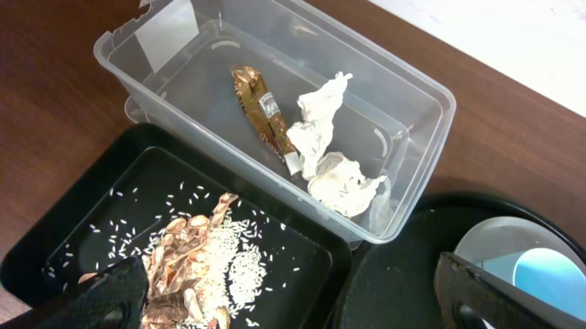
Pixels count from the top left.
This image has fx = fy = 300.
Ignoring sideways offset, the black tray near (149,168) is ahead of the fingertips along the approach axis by 226 millimetres.
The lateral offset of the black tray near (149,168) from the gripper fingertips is 161 millimetres to the left.
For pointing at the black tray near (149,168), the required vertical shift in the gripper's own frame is down.
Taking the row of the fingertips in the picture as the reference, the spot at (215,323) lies below it.
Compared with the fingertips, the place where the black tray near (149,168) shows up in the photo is higher.
